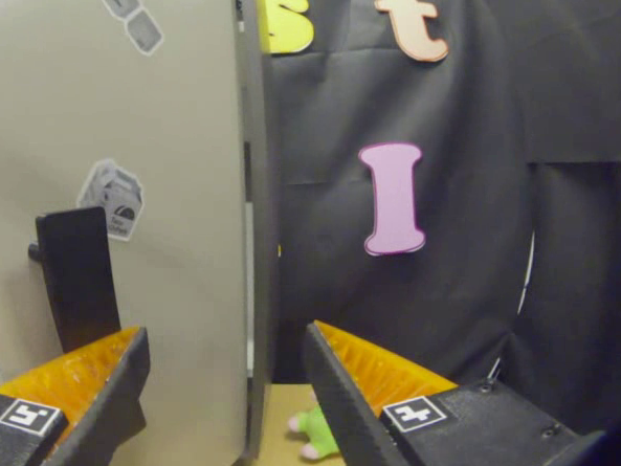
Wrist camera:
Camera distance of the point at [262, 58] in cm? Tell me briefly.
Depth: 27.5 centimeters.

The point at [439, 370] and the point at [262, 58]: distance in cm? Tell me briefly.
108.4 centimeters or so.

How far away from the viewer does the point at [253, 70] sit in cm? Answer in a sentence.
It's 27.3 centimeters away.

I'd like the distance from the camera to the point at [258, 134]. Use cm. Tell me briefly.
Looks like 28.7 centimeters.

